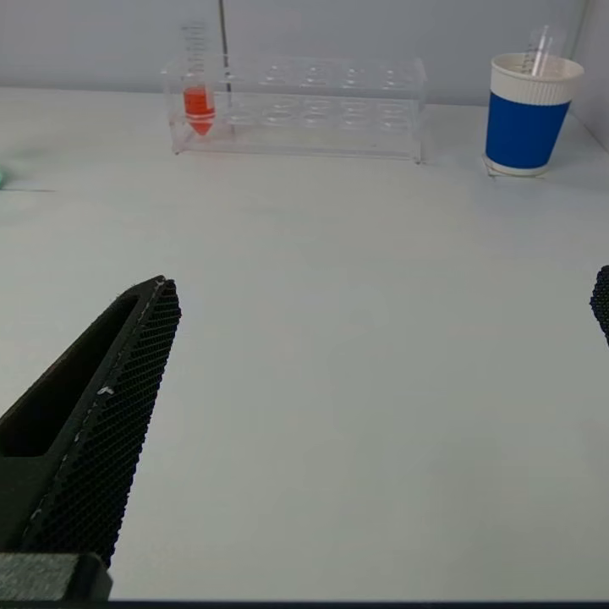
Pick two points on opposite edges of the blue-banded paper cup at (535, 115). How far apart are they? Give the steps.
Actual span ≈ 6.3 cm
Edge pixels: (489, 112), (564, 117)
Span in pixels = sqrt((564 - 489)^2 + (117 - 112)^2) = 75 px
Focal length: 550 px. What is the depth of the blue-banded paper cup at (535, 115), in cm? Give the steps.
Depth = focal length * actual span / span in pixels = 550 * 6.3 / 75 = 46.2 cm
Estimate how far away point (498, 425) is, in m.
0.276
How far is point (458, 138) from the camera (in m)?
0.574
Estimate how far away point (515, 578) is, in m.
0.214
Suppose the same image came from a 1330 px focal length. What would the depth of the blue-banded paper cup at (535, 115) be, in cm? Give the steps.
Depth = focal length * actual span / span in pixels = 1330 * 6.3 / 75 = 111.7 cm
